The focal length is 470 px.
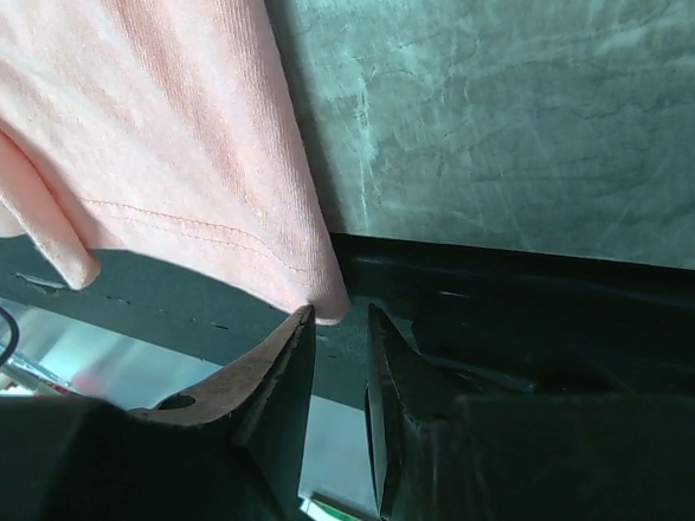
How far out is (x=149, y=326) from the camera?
0.929 ft

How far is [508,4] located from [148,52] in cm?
7.6

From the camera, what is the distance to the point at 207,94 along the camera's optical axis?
0.336 feet

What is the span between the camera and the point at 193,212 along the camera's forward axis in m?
0.148

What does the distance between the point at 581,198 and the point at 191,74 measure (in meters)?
0.085

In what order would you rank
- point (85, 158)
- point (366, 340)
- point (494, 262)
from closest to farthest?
point (494, 262) < point (85, 158) < point (366, 340)

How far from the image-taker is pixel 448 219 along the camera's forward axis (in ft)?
0.359

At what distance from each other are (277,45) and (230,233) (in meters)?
0.069

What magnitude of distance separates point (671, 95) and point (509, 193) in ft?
0.110

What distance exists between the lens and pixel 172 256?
17.6cm

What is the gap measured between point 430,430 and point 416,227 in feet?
0.260

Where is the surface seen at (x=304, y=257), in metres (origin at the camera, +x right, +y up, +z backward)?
(-0.012, 0.001, -0.131)

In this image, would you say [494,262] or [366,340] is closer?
[494,262]

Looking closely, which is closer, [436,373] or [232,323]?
[436,373]

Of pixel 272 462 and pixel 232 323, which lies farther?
pixel 232 323

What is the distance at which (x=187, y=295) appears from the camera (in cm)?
21.6

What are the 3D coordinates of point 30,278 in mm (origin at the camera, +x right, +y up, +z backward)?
(-216, -13, -318)

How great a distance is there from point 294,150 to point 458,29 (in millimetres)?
46

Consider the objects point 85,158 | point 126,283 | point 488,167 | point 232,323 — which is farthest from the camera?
point 126,283

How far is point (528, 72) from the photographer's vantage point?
75 mm

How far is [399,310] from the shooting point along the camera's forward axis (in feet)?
0.487

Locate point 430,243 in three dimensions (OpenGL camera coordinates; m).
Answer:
(0.022, 0.004, -0.121)

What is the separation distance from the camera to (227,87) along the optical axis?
0.097m
